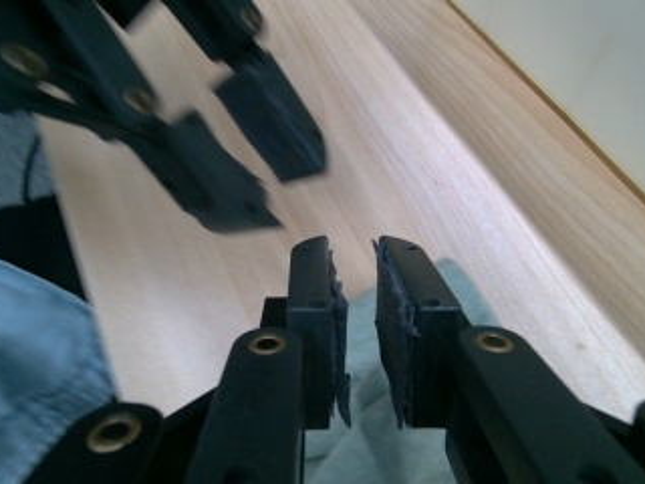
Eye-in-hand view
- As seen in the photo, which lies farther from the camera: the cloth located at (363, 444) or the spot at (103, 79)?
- The cloth located at (363, 444).
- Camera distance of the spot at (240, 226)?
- ~12.3 cm.
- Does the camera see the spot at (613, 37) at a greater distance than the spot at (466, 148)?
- No.
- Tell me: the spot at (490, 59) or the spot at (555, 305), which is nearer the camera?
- The spot at (555, 305).
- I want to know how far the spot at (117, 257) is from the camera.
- ~19.0 cm.
